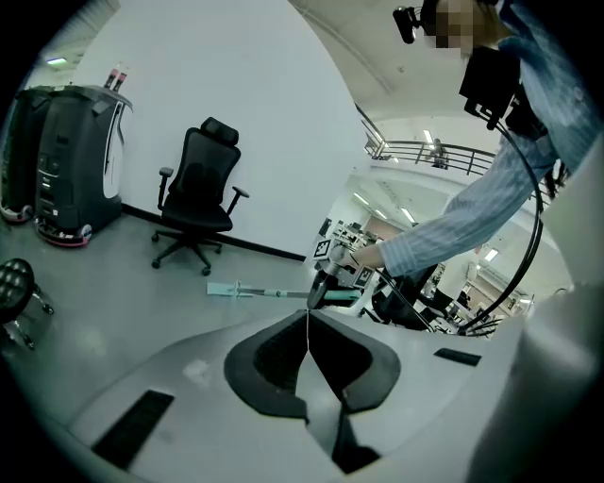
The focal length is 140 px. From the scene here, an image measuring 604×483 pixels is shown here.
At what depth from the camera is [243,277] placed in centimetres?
123.6

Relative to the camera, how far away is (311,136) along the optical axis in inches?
55.11

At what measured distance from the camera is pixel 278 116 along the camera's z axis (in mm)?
1159

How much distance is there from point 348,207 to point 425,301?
4.225m

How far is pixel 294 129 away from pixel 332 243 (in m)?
1.535

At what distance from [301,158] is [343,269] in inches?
60.99

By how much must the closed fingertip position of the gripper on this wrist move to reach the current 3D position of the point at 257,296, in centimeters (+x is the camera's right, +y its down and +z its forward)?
(-40.6, 40.7, 101.2)

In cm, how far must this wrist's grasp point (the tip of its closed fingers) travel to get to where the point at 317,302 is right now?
25.8

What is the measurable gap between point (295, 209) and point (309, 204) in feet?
0.641

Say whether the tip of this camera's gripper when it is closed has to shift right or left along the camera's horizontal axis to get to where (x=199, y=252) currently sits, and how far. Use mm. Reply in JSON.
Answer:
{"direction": "left", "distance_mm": 872}

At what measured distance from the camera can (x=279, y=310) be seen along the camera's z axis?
1106mm

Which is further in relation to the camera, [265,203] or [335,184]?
[335,184]

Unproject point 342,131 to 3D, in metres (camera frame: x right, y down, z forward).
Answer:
(0.473, -1.396, 1.506)

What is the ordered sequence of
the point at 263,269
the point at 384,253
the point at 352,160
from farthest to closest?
the point at 352,160, the point at 263,269, the point at 384,253

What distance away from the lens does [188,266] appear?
0.971m

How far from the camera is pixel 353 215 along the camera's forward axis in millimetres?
5723

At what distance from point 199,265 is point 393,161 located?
169.82 inches

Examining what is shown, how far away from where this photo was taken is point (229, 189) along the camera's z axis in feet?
4.319

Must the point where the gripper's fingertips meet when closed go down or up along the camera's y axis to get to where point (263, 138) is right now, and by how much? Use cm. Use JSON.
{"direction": "up", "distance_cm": 109.7}

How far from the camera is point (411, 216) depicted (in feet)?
14.567

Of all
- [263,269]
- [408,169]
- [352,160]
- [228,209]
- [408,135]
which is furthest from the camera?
[408,135]

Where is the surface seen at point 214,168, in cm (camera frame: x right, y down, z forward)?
(-80.5, -66.2, 107.3)

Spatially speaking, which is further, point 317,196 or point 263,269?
point 317,196

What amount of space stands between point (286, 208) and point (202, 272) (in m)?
1.138

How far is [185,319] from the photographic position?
62.1 cm

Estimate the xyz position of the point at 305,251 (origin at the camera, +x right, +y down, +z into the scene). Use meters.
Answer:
(0.011, 0.147, 2.193)

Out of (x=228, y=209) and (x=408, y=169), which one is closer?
(x=228, y=209)
